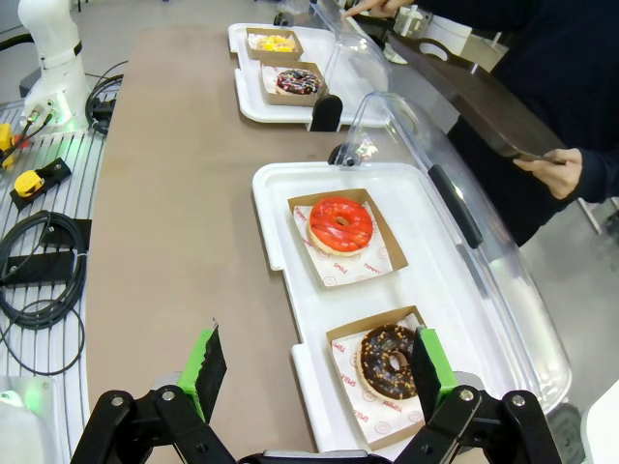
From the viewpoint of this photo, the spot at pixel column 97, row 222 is 43.2 centimetres away.
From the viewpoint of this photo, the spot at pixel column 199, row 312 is 39.8 centimetres away.
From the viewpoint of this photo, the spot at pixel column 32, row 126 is 63.1 centimetres away.
